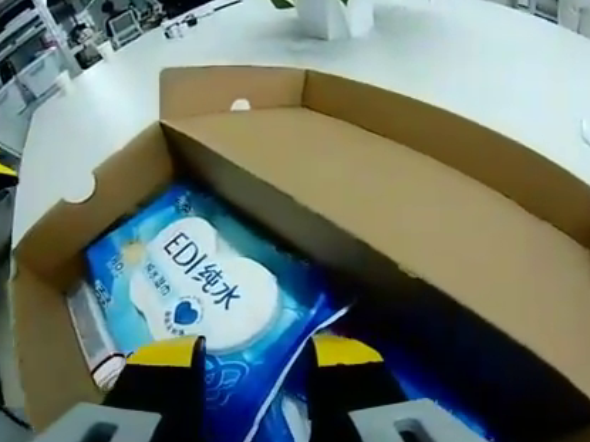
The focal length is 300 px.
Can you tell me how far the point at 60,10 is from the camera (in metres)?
3.307

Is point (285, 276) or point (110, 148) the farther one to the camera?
point (110, 148)

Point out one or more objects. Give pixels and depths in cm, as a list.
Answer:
- pack (204, 297): 15.3 cm
- table (479, 54): 34.1 cm

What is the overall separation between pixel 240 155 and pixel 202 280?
7.2 centimetres

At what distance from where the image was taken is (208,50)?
56.7 cm

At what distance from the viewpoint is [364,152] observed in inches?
7.37

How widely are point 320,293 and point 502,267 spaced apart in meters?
0.081

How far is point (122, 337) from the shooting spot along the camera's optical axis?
150 millimetres

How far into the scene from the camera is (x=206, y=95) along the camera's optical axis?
0.209 metres

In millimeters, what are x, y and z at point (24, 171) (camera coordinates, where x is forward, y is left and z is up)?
(457, 594, 105)

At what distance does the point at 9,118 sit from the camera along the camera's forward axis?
68.1cm

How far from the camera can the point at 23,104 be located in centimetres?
125.5

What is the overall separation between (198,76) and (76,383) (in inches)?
8.92

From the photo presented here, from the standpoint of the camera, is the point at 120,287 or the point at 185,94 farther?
the point at 185,94

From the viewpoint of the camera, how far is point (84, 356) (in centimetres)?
14.6

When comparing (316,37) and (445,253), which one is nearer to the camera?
(445,253)

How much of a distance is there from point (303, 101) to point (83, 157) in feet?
1.215

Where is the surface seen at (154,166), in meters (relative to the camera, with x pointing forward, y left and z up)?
(0.198, 0.101, 0.039)
